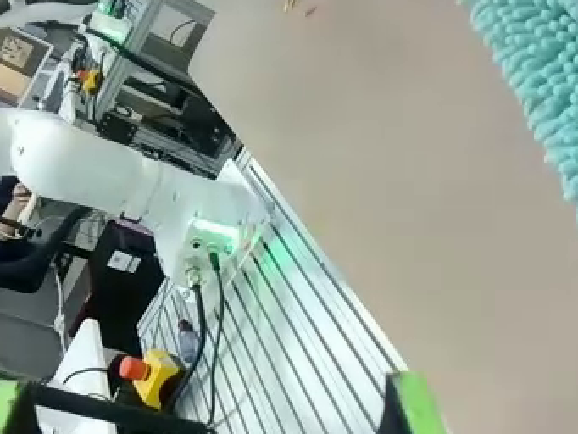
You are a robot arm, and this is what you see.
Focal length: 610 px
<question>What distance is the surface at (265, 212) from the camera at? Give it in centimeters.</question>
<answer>97.7 centimeters</answer>
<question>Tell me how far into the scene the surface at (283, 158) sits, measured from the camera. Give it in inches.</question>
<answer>28.0 inches</answer>
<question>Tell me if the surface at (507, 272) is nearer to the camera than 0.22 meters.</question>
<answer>nope</answer>
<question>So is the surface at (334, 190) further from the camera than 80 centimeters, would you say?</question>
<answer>nope</answer>
